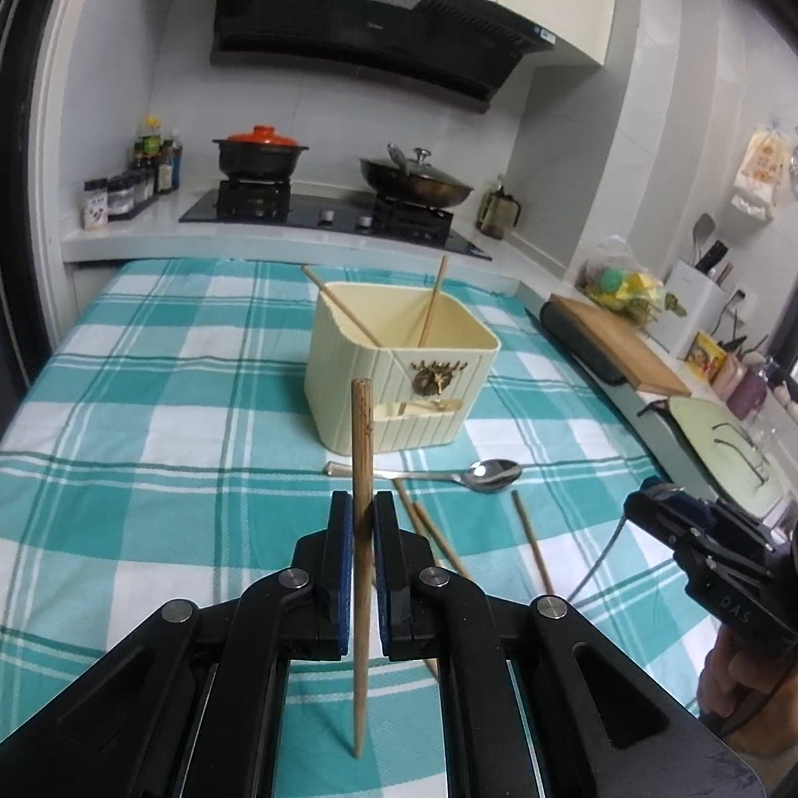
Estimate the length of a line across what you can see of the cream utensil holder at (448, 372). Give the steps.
True span: about 17.2 cm
Opposite edges: (307, 363), (483, 382)
Span in the image = sqrt((483 - 307)^2 + (382 - 363)^2) = 177 px
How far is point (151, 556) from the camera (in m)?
0.238
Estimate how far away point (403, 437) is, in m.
0.366
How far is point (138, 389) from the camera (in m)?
0.364
